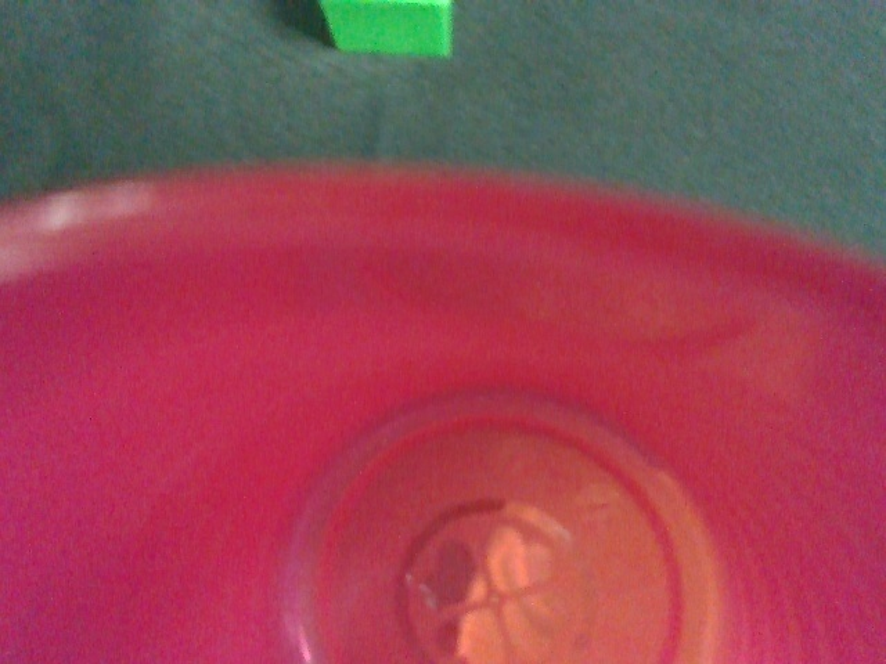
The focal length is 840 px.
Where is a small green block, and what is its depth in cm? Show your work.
Location: (364, 26)
Edges: (330, 28), (451, 28)
Size in the image = 451 - 330 = 121 px
True size ≈ 3.2 cm
Distance from the camera = focal length · true size / size in the image = 840 · 3.2 / 121 = 22.2 cm
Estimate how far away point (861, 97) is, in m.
0.231
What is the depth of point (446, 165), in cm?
23.5
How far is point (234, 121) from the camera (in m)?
0.236
